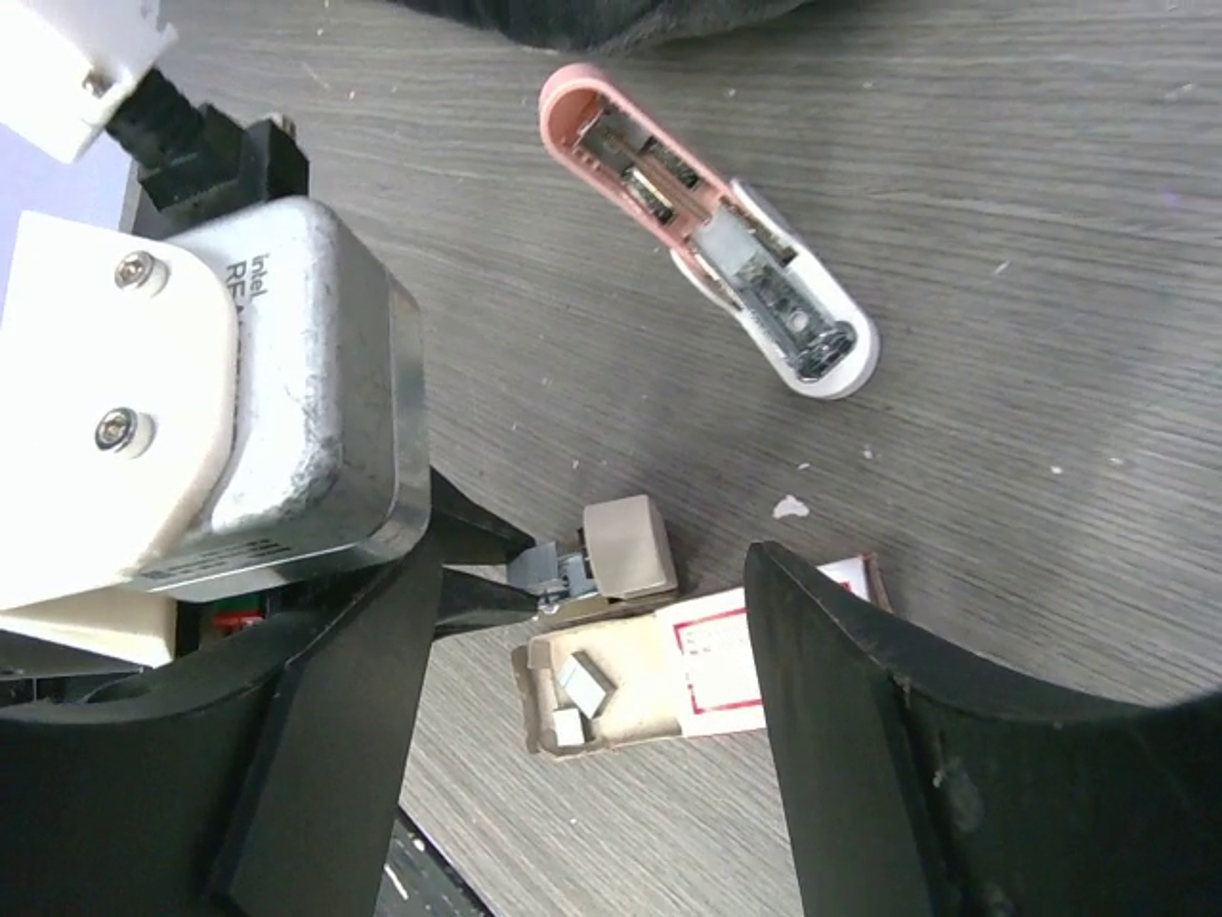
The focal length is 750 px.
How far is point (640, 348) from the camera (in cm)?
25.2
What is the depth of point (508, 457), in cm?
28.9
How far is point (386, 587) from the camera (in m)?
0.117
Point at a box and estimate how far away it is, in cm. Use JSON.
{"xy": [676, 663], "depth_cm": 22.4}
